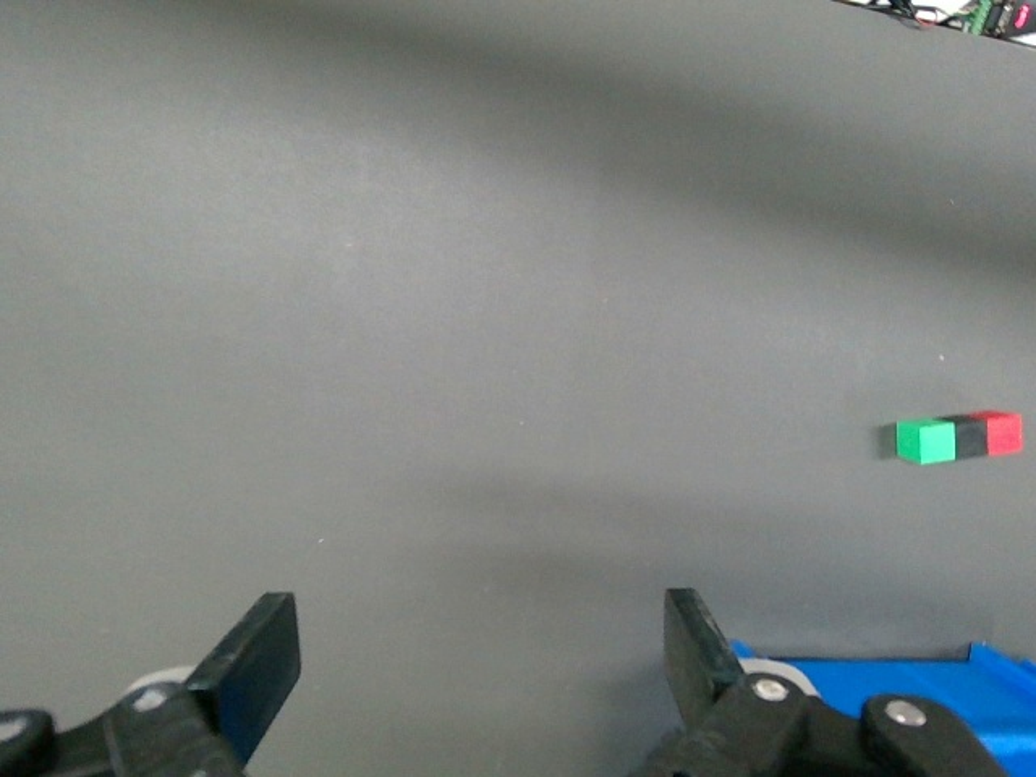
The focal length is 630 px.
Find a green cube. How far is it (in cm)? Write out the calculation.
Location: (926, 441)
Edge pixels: (926, 418), (926, 463)
Apparent size = 463 - 418 = 45 px
Real size ≈ 4.5 cm
Depth = focal length · real size / apparent size = 630 · 4.5 / 45 = 63.0 cm
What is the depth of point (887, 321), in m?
0.603
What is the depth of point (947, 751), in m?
0.089
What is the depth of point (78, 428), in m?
0.537
